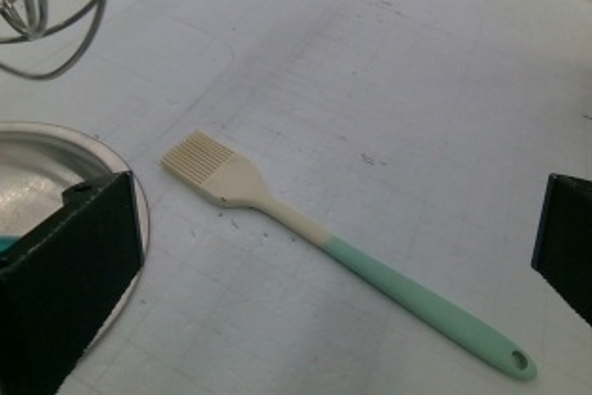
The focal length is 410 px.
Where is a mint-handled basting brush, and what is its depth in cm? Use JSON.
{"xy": [211, 168], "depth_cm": 21.8}
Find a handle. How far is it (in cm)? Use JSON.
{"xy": [465, 329], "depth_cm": 18.5}
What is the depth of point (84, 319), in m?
0.07
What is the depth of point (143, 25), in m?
0.30
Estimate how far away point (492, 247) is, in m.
0.22
